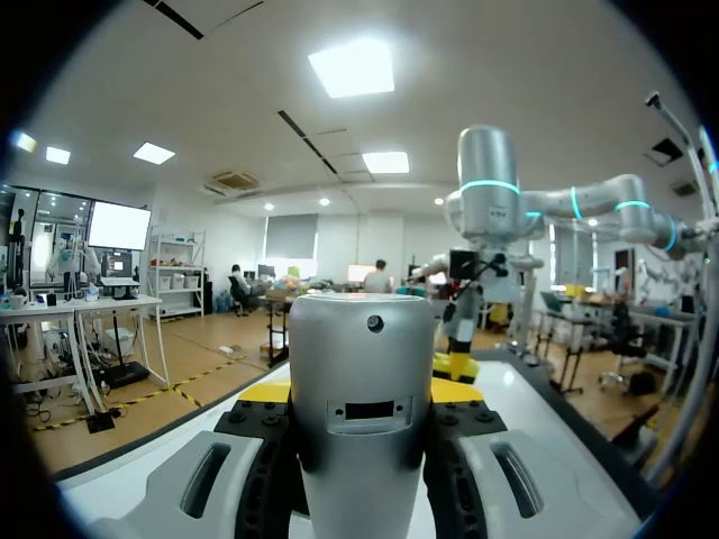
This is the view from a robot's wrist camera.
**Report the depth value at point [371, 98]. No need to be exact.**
1.8 m.

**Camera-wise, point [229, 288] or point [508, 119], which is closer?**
Point [508, 119].

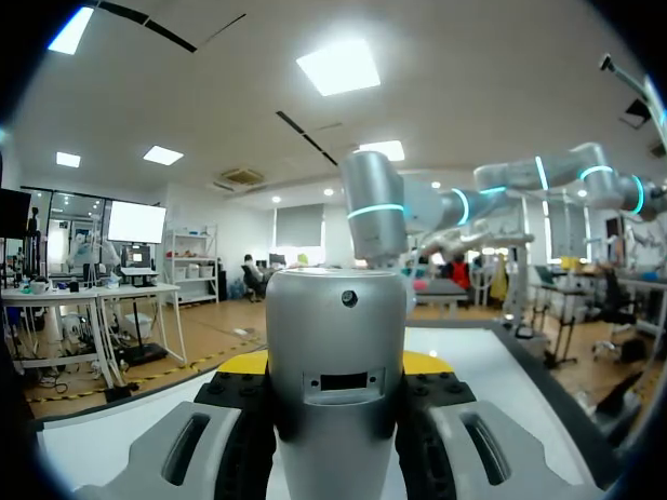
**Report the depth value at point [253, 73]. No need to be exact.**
1.5 m.

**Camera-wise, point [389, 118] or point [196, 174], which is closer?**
Point [389, 118].

